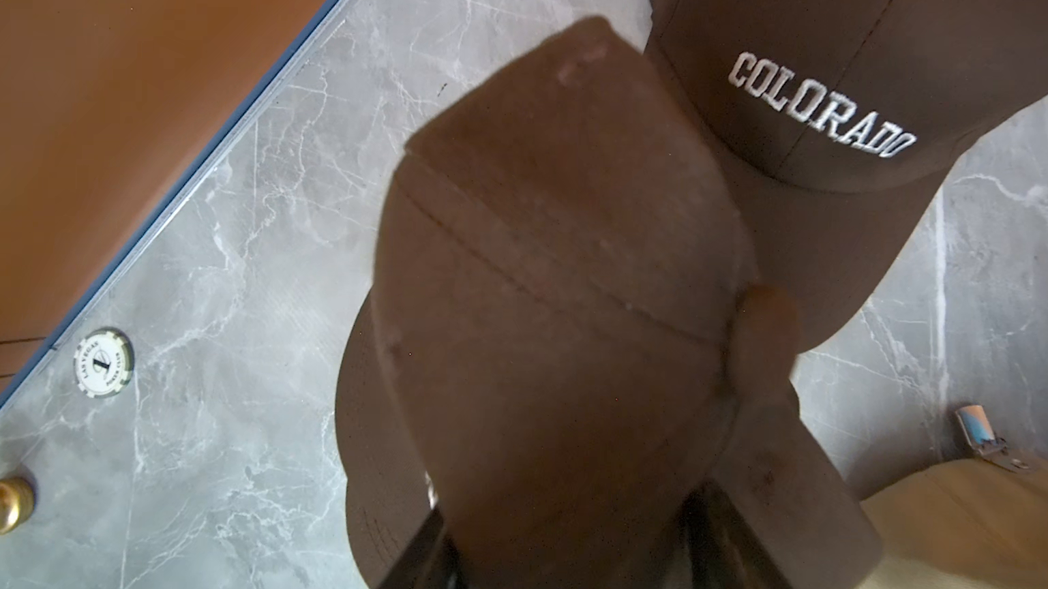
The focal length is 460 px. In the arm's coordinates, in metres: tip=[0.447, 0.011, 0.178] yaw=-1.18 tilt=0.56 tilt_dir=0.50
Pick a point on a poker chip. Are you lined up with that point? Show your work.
Poker chip: pixel (103, 361)
Going straight down, the gripper lands at: (606, 363)
Gap right in the image ≈ -0.316 m
Gap up in the image ≈ -0.004 m
Image right, in the arm's axes = (cos(yaw), sin(yaw)) = (cos(-1.18), sin(-1.18)) = (0.381, -0.925)
Image up, in the arm's axes = (-sin(yaw), cos(yaw)) = (0.925, 0.381)
Move = gap right × image right + gap up × image up = -0.316 × (0.381, -0.925) + (-0.004) × (0.925, 0.381) = (-0.124, 0.291) m
New position = tip + move = (0.447, 0.011) + (-0.124, 0.291) = (0.323, 0.302) m
Length of the move = √((-0.124)² + 0.291²) = 0.316 m
Lined up (within 0.02 m)? 0.316 ≥ 0.02, so no
